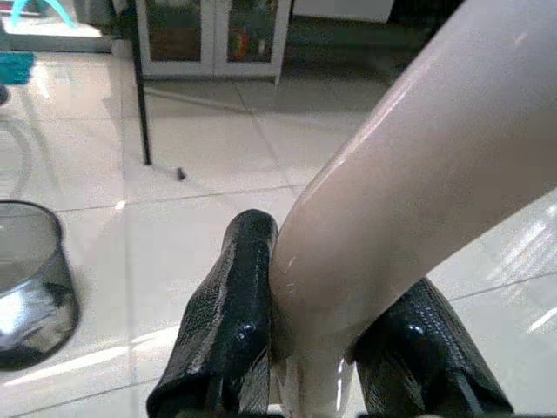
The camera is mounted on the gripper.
Input: what depth is the point at 94,243 at
In centimeters, please.
Output: 91.4
Input: Say the depth of the point at 109,336. In centimeters, please.
Output: 75.3
Input: What's the depth of the point at 107,240 in this frame (centimeters)?
Output: 92.7
Input: Camera distance of the point at 91,285 (centimeters)?
Output: 83.1
Input: Between the point at 312,323 and the point at 106,304, what's closest to the camera?
Output: point at 312,323
Input: What distance is the point at 143,271 from the camera at (centimeters)?
Output: 87.4
Input: Tell me how far it is between the point at 106,304 and the point at 143,271. In centimeters, please.
Output: 11.0
Input: Roughly how far is the point at 312,323 from the point at 107,240 in the actual scene (centimeters)?
Output: 97.9
